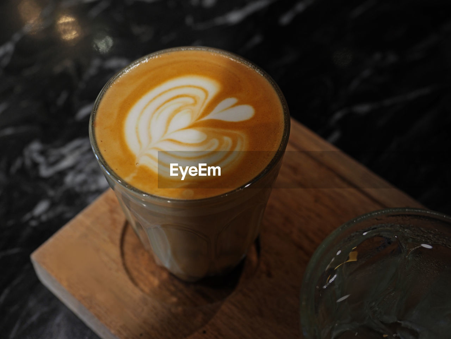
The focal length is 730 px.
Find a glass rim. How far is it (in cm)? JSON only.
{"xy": [204, 199], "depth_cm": 30.0}
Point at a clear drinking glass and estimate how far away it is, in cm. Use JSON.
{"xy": [201, 219], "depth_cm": 31.4}
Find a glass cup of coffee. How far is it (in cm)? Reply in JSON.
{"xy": [201, 137], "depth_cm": 32.6}
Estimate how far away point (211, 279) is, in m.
0.383
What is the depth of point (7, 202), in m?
0.445
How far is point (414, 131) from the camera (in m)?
0.486
